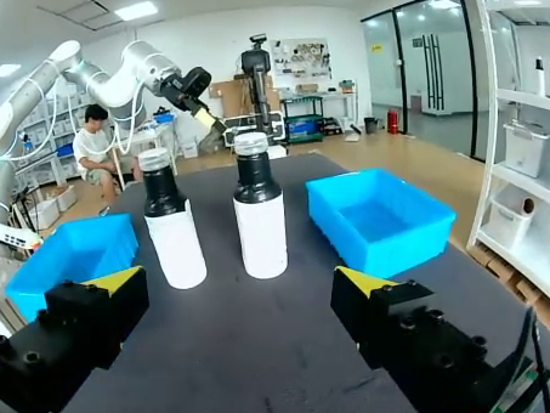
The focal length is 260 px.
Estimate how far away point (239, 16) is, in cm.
386.0
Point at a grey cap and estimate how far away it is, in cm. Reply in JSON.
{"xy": [249, 143], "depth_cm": 29.2}
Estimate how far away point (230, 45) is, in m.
4.019
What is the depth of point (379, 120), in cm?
428.8
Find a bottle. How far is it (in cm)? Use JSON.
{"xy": [169, 210], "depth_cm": 30.0}
